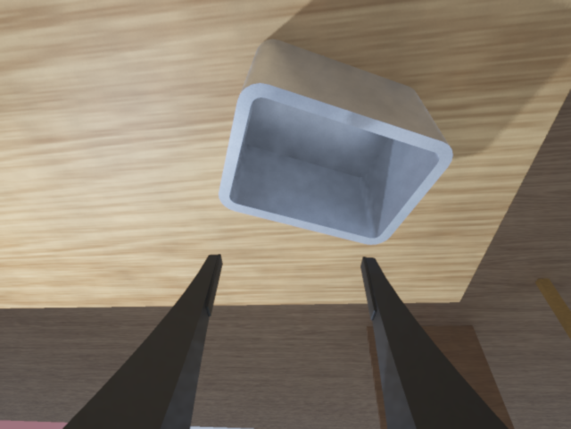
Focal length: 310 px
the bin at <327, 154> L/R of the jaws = right
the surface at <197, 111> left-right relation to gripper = left
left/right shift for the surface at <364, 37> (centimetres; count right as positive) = 4.4
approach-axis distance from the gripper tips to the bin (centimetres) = 13.0
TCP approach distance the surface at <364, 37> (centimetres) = 12.9
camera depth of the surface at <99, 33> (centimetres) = 20.3
